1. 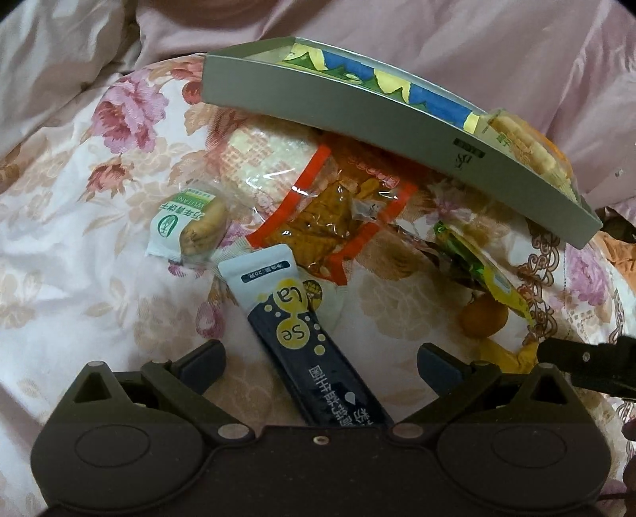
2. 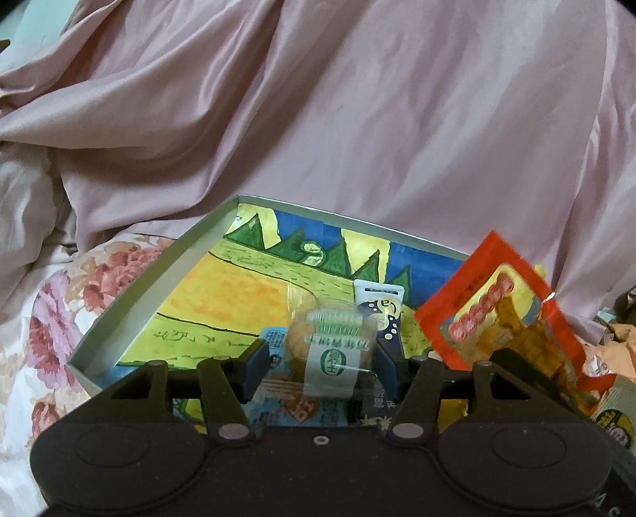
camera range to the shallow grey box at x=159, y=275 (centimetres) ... 19.8
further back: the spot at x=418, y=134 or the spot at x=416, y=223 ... spot at x=416, y=223
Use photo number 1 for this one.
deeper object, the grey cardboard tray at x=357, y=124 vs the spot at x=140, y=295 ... grey cardboard tray at x=357, y=124
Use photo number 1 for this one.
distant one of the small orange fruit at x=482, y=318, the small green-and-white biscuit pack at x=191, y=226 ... small orange fruit
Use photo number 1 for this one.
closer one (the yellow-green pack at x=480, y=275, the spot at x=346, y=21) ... yellow-green pack at x=480, y=275
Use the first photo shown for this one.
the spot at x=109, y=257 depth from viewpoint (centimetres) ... 15.1
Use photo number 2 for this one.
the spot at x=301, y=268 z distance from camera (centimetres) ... 28.0
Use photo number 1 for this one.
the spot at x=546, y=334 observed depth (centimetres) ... 21.5
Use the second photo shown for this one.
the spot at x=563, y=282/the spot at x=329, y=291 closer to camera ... spot at x=329, y=291
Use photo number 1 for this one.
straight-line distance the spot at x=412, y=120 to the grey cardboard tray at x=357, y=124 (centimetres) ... 3.5
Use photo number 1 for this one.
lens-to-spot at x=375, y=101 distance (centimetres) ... 15.3
